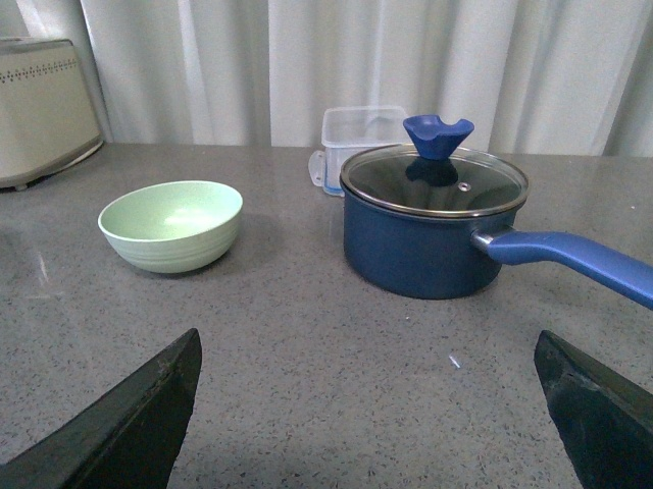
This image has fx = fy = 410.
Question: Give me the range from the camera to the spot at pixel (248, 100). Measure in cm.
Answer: 72.6 centimetres

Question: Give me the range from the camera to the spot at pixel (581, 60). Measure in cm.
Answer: 63.8 centimetres

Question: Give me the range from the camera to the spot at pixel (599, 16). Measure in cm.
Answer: 60.5 centimetres

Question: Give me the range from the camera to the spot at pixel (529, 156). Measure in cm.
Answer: 70.4 centimetres

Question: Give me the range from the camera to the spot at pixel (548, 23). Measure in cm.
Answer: 63.1 centimetres

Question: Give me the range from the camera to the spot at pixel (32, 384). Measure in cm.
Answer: 28.1 centimetres

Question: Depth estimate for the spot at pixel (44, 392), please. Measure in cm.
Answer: 27.5 centimetres

